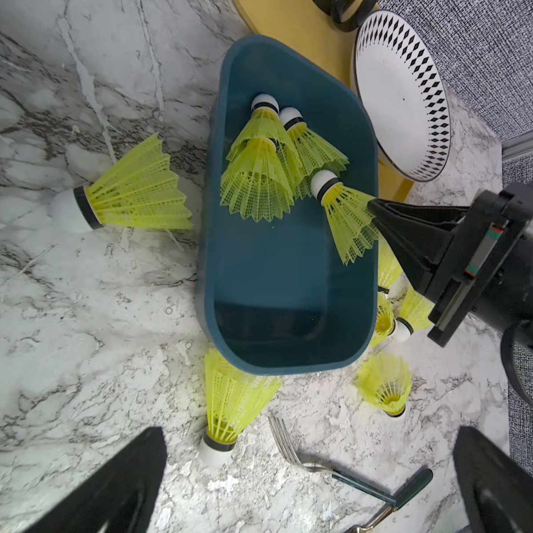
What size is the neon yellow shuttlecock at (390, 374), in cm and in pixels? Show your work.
Real span ~ 5.8 cm
Edges: (373, 404), (400, 357)
Apparent span = sqrt((400 - 373)**2 + (404 - 357)**2) = 54 px
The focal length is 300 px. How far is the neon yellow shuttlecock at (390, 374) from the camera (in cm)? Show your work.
Distance = focal length * real span / apparent span = 300 * 5.8 / 54 = 32.2 cm
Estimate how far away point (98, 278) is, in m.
0.21
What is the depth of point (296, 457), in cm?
28.7
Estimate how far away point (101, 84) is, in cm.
21.6
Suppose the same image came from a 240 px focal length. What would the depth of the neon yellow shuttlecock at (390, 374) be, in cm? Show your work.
Distance = focal length * real span / apparent span = 240 * 5.8 / 54 = 25.8 cm
